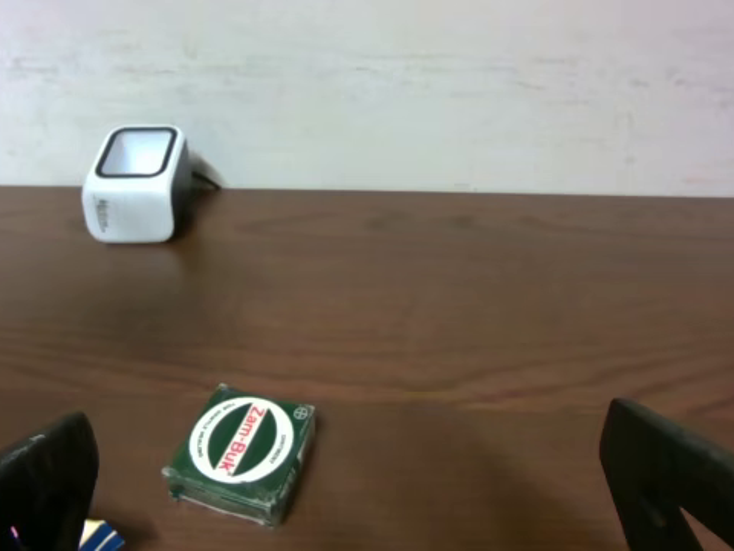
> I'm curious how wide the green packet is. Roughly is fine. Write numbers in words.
Sixty-three millimetres
